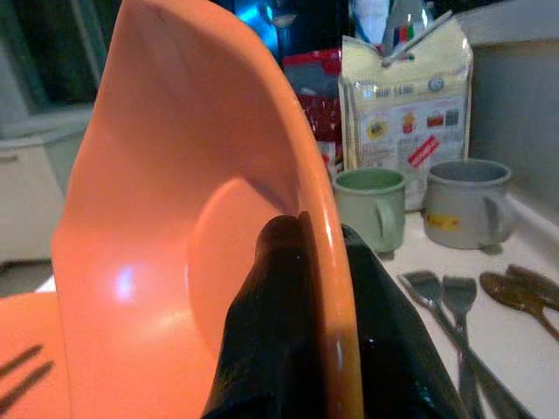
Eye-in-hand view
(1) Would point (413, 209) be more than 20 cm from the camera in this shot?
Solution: yep
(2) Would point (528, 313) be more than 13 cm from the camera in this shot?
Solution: yep
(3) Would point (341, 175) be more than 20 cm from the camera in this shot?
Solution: yep
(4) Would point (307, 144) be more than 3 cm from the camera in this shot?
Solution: yep
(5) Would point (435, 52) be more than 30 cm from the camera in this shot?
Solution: yep
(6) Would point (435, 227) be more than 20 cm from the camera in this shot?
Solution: yep
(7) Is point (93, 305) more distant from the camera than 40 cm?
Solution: nope
